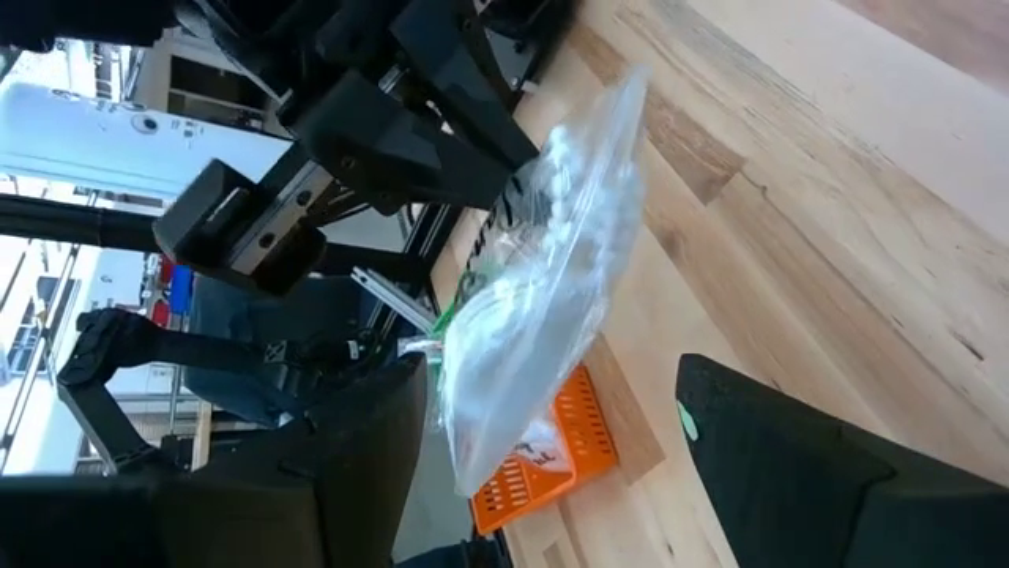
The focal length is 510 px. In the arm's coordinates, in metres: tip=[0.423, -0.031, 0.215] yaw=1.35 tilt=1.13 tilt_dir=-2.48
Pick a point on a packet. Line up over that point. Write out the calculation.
Packet: pixel (551, 270)
Spot straight below the gripper: (554, 373)
Gap right in the image ≈ 0.011 m
Gap up in the image ≈ 0.019 m
Image right, in the arm's axes = (cos(yaw), sin(yaw)) = (cos(1.35), sin(1.35)) = (0.219, 0.976)
Image up, in the arm's axes = (-sin(yaw), cos(yaw)) = (-0.976, 0.219)
Move = gap right × image right + gap up × image up = 0.011 × (0.219, 0.976) + 0.019 × (-0.976, 0.219) = (-0.016, 0.015) m
Target = tip + move = (0.423, -0.031) + (-0.016, 0.015) = (0.407, -0.016) m
Length of the move = √((-0.016)² + 0.015²) = 0.022 m
Already lined up (within 0.02 m)? 0.022 ≥ 0.02, so no
